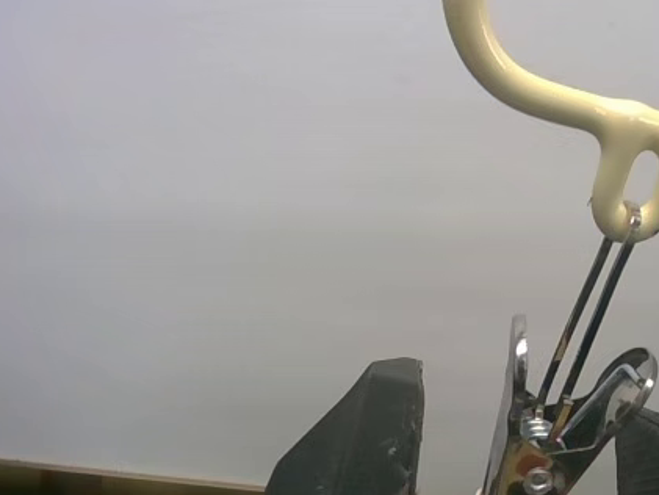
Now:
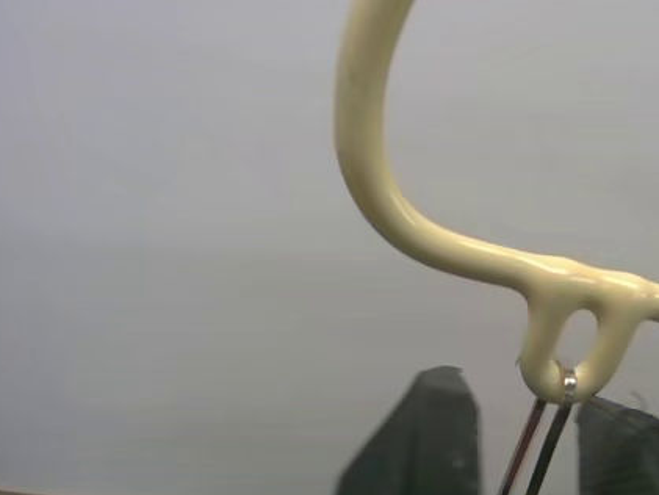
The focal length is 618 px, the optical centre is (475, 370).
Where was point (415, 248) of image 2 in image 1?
moved
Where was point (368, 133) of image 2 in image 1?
moved
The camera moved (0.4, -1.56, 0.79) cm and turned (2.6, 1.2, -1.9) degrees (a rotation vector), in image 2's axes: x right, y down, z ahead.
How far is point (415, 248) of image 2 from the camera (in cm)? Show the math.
In image 1: it moved, so can't triangulate
Estimated depth ≈ 12.2 cm
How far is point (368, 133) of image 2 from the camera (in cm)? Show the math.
In image 1: it moved, so can't triangulate
Estimated depth ≈ 11.1 cm
